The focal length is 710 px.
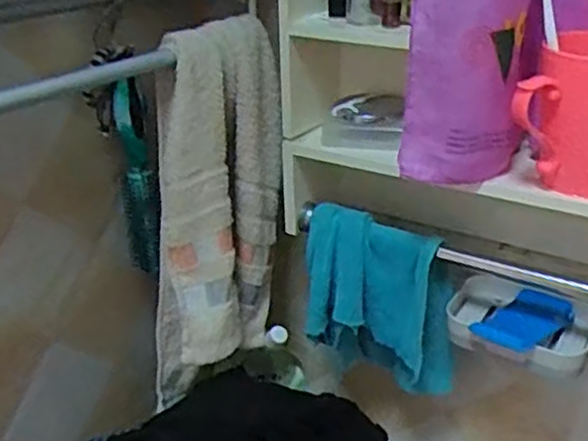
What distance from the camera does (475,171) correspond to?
57.0cm

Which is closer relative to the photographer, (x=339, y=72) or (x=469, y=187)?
(x=469, y=187)

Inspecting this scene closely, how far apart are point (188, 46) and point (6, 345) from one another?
33.0 centimetres

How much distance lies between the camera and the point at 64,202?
2.350 ft

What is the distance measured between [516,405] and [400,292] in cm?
21.1

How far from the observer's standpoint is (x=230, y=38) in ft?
2.026

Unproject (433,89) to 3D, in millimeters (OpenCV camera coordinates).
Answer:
(106, -99, 541)

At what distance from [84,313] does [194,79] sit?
284 millimetres

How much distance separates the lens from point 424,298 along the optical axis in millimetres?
654

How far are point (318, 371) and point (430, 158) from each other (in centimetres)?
39.8

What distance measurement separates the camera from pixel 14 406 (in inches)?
27.45

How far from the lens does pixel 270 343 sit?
29.16 inches

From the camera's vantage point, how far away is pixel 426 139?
1.839ft

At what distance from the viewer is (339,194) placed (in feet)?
2.281

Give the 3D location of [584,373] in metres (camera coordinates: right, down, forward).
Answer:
(0.252, 0.133, 0.613)

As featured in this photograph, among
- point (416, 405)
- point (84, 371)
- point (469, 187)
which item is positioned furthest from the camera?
point (416, 405)

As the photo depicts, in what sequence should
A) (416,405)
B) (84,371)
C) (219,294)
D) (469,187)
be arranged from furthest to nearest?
(416,405) → (84,371) → (219,294) → (469,187)

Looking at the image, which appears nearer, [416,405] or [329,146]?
[329,146]

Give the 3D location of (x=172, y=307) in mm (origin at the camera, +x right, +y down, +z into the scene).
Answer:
(-117, 83, 681)

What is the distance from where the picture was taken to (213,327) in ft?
2.157

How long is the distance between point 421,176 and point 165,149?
0.720 feet

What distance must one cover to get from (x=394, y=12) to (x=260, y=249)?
26.5 cm

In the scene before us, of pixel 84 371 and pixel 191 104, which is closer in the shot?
pixel 191 104
